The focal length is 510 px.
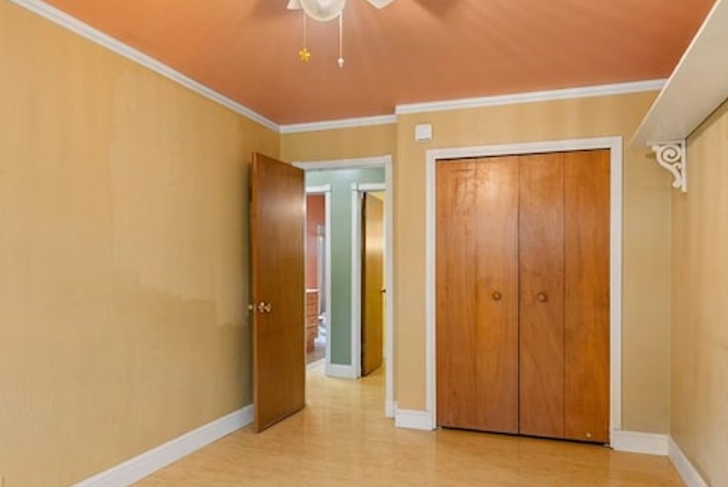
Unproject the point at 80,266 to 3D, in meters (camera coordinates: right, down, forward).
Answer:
(-1.38, 0.12, 2.46)

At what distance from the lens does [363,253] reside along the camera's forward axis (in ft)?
18.2

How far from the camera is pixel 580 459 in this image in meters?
3.12

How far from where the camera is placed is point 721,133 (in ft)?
7.75

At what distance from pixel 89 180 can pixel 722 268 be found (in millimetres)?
3001

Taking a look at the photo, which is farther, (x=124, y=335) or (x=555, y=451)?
(x=555, y=451)

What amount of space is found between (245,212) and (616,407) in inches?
115

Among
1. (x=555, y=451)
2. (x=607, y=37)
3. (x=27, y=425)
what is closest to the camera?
(x=27, y=425)

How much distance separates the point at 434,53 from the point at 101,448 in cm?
272

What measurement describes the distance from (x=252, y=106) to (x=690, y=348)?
3.19 m

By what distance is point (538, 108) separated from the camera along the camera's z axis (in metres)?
3.54

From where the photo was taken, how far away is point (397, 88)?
3.40 m

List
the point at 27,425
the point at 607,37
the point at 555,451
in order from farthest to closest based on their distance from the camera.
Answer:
1. the point at 555,451
2. the point at 607,37
3. the point at 27,425

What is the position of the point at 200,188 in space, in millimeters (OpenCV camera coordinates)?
(-1078, -359, 3365)

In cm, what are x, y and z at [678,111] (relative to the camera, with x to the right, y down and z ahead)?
(145, -61, 242)

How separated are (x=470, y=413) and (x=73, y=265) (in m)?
2.70

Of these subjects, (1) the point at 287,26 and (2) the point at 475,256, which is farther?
(2) the point at 475,256

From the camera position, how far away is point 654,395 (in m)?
3.25

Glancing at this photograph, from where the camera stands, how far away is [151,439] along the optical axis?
113 inches

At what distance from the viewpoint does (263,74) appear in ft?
10.3

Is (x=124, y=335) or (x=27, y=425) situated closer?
(x=27, y=425)

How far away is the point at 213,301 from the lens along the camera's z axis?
11.4 feet

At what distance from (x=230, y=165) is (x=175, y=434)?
1.85 metres
